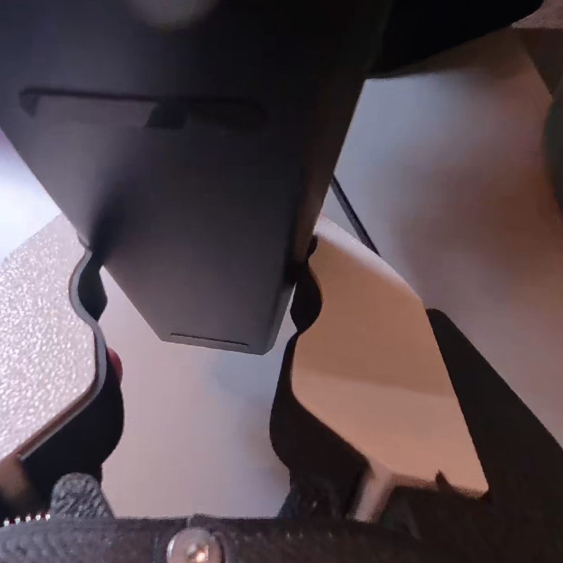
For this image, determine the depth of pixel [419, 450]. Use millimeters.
72 mm

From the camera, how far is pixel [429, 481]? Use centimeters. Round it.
7 cm

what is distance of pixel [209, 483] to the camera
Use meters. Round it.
0.19 m

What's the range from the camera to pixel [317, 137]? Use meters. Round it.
0.06 m

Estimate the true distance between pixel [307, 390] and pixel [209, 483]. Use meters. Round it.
0.13 m

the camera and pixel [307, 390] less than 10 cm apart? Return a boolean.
true

